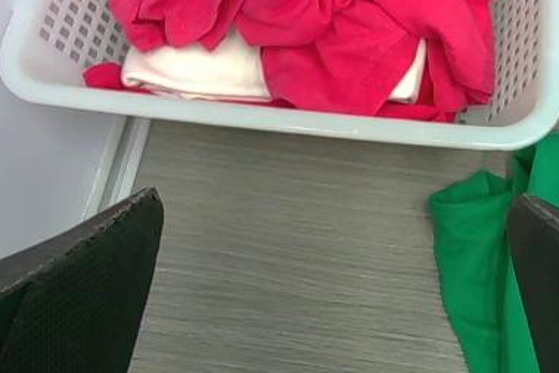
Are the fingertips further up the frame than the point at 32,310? Yes.
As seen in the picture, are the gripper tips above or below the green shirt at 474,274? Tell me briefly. The gripper tips appear above the green shirt at 474,274 in the picture.
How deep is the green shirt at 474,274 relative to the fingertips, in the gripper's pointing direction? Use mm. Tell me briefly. 84 mm from the fingertips.
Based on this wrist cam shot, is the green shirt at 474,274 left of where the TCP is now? no
